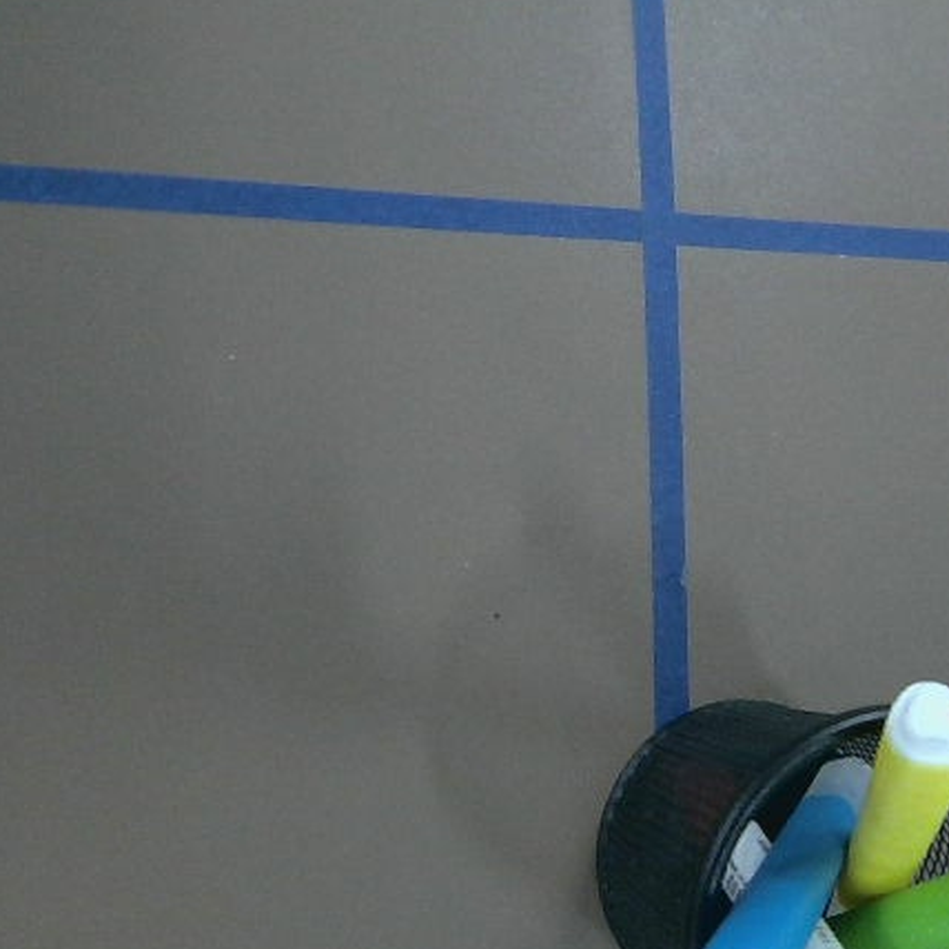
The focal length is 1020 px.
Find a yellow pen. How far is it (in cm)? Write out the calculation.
Position in the image: (930, 746)
Endpoints: (871, 787), (946, 812)
Size in the image = √((946 - 871)² + (812 - 787)²) = 79 px
True size ≈ 1.4 cm
Depth = focal length × true size / size in the image = 1020 × 1.4 / 79 = 18.1 cm
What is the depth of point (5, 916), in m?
0.24
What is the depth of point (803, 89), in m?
0.32
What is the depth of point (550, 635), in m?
0.28
